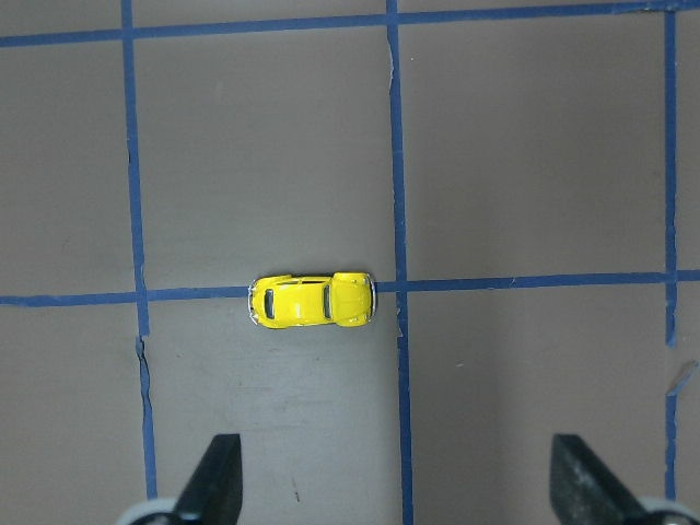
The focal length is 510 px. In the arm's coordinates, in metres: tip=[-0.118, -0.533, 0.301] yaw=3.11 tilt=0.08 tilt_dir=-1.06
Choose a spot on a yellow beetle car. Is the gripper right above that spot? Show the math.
Yellow beetle car: at (282, 301)
Going straight down, the gripper lands at: (379, 312)
Error right in the picture: about -0.085 m
Error up in the picture: about 0.014 m
Picture right, in the arm's axes = (cos(yaw), sin(yaw)) = (cos(3.11), sin(3.11)) = (-1.000, 0.032)
Picture up, in the arm's axes = (-sin(yaw), cos(yaw)) = (-0.032, -1.000)
Move = error right * picture right + error up * picture up = -0.085 * (-1.000, 0.032) + 0.014 * (-0.032, -1.000) = (0.085, -0.017) m
New position = tip + move = (-0.118, -0.533) + (0.085, -0.017) = (-0.033, -0.550) m
Length of the move = sqrt(0.085^2 + (-0.017)^2) = 0.087 m
Lined up (within 0.02 m)? 0.087 >= 0.02, so no
